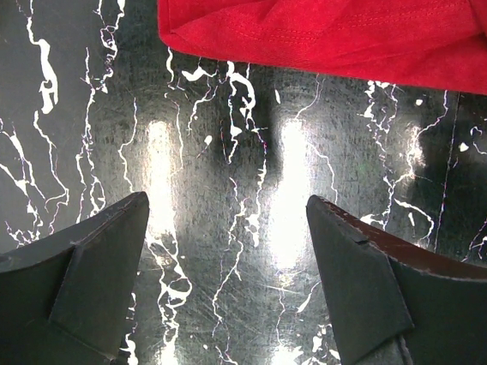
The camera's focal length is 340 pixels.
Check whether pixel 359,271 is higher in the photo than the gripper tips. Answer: no
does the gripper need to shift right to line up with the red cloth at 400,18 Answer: yes
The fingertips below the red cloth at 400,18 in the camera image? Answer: yes
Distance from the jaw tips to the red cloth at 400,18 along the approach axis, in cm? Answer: 12.2 cm
